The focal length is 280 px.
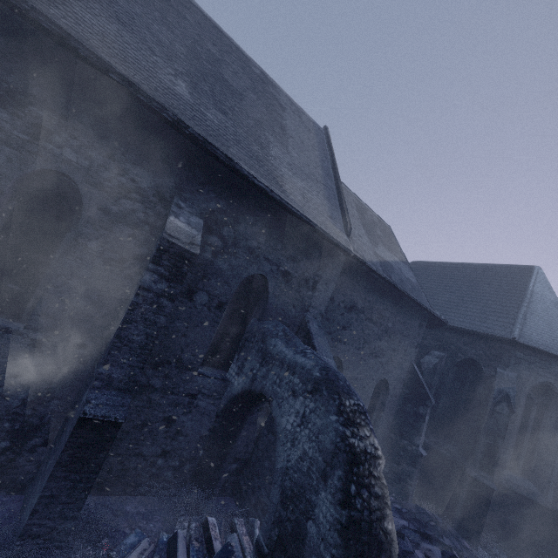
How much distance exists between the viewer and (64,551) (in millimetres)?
3959

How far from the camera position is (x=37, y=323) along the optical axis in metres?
4.75

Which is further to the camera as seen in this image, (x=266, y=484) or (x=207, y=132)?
(x=266, y=484)

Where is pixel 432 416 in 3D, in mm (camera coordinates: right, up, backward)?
(6791, -6095, -12383)

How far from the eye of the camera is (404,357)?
36.7ft

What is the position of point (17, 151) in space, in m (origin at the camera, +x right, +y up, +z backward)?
(-4.19, 2.04, -4.46)

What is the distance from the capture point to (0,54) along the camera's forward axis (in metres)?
4.27

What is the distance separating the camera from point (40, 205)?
495 cm

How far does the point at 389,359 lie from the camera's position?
10.7m

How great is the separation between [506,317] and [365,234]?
7.42 m

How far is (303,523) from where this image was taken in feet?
11.3

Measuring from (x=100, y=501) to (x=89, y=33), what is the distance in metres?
8.66

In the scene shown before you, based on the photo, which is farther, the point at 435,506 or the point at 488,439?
the point at 435,506

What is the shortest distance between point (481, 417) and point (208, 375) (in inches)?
441

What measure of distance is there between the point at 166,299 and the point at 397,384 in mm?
9900

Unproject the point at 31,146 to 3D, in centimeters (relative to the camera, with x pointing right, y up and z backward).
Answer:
(-403, 217, -455)

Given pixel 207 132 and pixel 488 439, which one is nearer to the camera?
pixel 207 132

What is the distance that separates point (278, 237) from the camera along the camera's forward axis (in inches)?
283

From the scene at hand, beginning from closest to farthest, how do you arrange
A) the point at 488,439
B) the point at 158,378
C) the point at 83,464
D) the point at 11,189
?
the point at 83,464 < the point at 11,189 < the point at 158,378 < the point at 488,439

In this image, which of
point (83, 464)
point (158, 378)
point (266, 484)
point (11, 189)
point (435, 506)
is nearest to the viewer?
point (83, 464)

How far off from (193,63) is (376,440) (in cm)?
933

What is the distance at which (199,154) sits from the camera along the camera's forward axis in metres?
5.97

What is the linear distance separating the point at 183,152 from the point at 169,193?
0.93m
